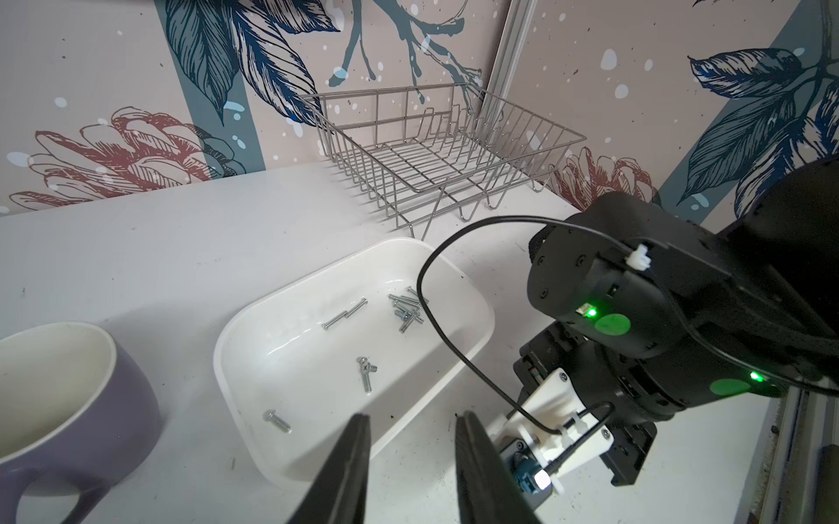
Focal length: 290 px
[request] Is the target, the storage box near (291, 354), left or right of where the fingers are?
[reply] left
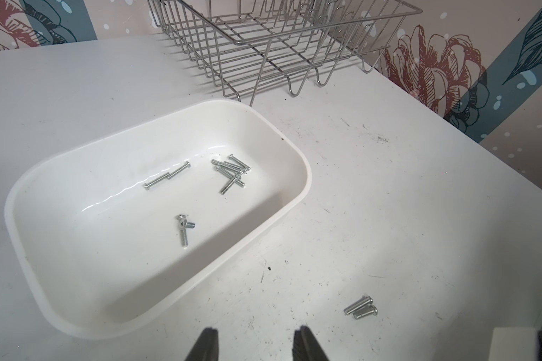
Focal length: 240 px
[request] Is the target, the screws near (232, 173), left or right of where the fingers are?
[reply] left
